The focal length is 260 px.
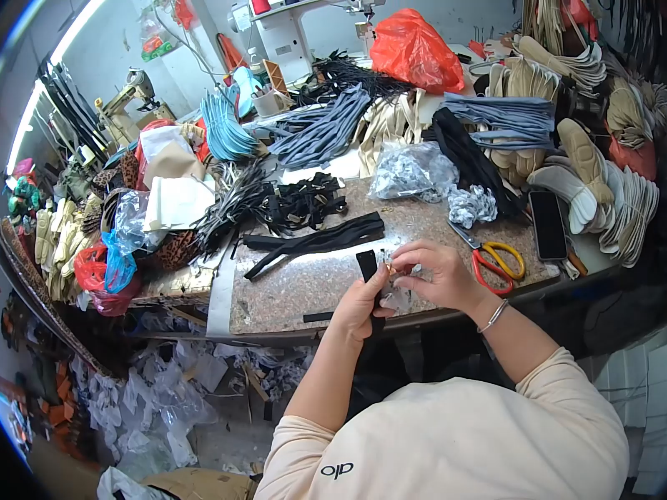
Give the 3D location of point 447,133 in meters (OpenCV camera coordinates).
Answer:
(0.267, -0.277, 0.521)

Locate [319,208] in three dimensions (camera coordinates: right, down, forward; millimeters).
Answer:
(-31, -89, 556)

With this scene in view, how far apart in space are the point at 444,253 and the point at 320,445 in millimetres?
291

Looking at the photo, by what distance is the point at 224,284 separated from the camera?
0.56 metres

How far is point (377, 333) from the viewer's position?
56.0cm

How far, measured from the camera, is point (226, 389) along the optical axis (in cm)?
111.7

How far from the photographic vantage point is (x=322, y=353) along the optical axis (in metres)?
0.35

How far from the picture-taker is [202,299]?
2.002 ft

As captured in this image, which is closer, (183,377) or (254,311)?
(254,311)

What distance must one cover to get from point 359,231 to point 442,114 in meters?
0.36

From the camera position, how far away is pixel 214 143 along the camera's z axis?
710 millimetres

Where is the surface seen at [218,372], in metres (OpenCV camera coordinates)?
(-0.626, 0.655, 1.168)

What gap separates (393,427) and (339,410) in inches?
4.98

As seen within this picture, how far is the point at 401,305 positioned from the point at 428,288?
0.171ft

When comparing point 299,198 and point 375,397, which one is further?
point 299,198

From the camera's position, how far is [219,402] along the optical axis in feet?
3.74

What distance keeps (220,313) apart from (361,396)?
0.35m

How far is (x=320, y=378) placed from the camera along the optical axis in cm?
33.4

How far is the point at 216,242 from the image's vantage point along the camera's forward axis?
0.60 meters

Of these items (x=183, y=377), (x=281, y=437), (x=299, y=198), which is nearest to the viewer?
(x=281, y=437)

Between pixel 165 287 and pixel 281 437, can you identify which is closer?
pixel 281 437

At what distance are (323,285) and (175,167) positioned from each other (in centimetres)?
61.4

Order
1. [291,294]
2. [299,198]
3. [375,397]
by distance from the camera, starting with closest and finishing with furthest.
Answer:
[375,397] → [291,294] → [299,198]
